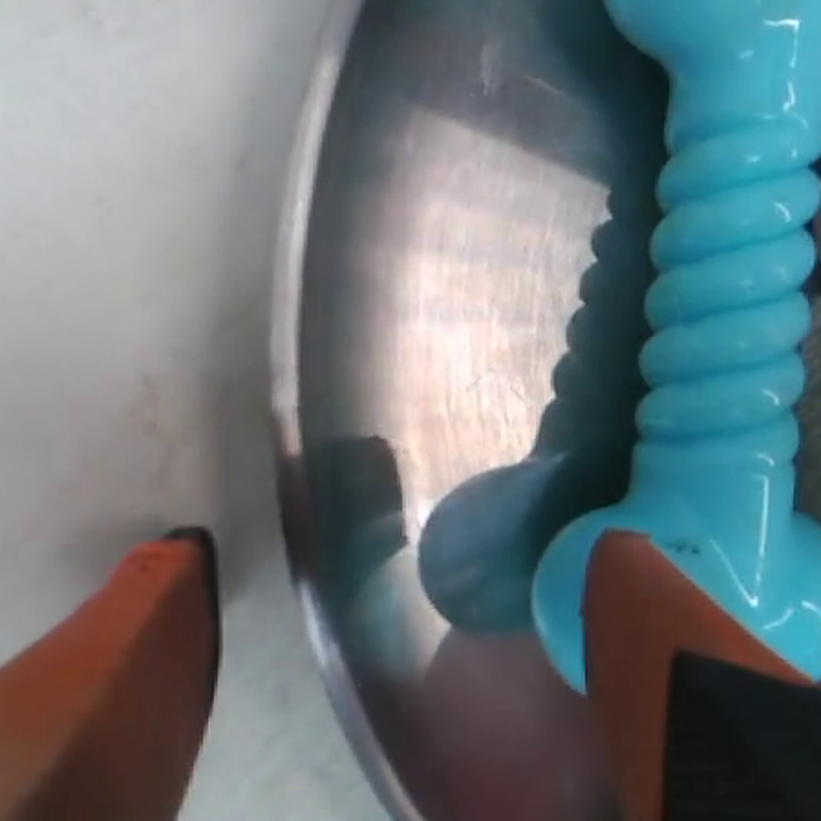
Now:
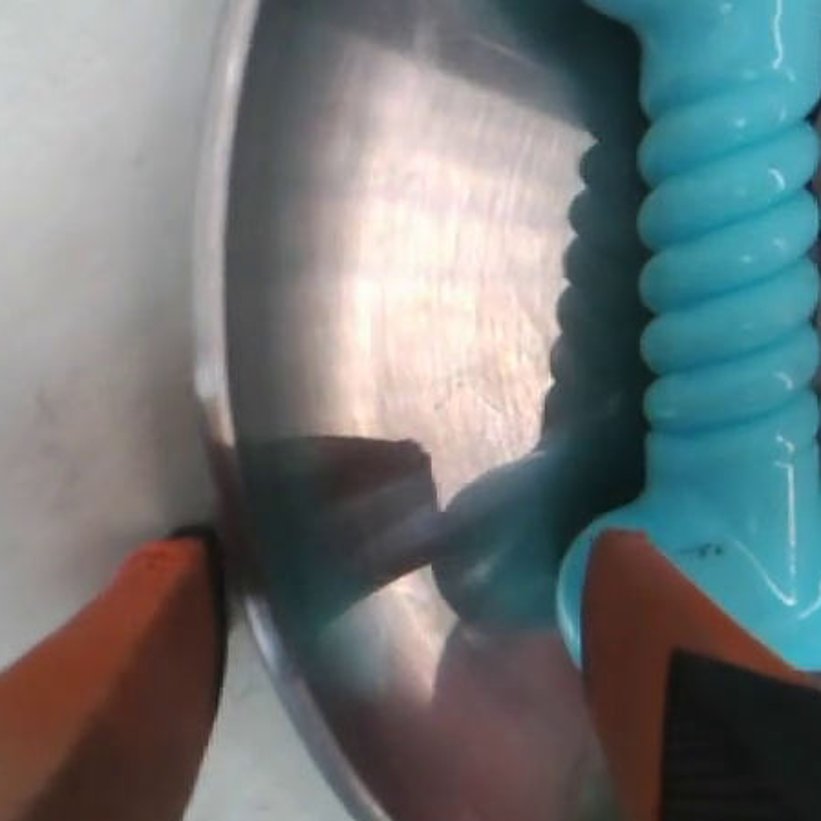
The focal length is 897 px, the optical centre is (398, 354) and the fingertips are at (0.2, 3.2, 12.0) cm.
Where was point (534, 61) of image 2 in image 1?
[575, 99]
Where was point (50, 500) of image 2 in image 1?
[150, 476]
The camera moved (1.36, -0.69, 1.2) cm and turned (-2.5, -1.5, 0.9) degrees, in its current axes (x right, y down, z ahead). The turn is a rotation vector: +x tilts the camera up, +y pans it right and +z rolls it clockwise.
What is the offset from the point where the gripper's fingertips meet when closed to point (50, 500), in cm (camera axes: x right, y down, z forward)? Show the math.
In image 1: (150, 476)
Lens distortion: small
Without the rotation = (150, 476) rotated by (2.5, 1.5, -0.9) degrees = (178, 439)
Parallax in x = 178 − 50 = 128 px
Pixels from centre = 178 − 398 = -220 px
Depth = (focal length × move right − pixels from centre × move ahead) / parallax = (897 × 1.36 − (-220) × 1.2) / 128 = (1219.92 − (-264)) / 128 = 1483.92 / 128 = 11.6 cm
Right of the camera = (x − centre x) × depth / focal length = (50 − 398) × 11.6 / 897 = -4.5 cm
Down from the camera = (y − centre y) × depth / focal length = (500 − 354) × 11.6 / 897 = 1.9 cm
Offset = (right, down, depth) − fingertips = (-4.5, 1.9, 11.6) − (0.2, 3.2, 12.0) = (-4.7, -1.3, -0.4) cm
If I closed now, would that point be between the fingertips? maybe
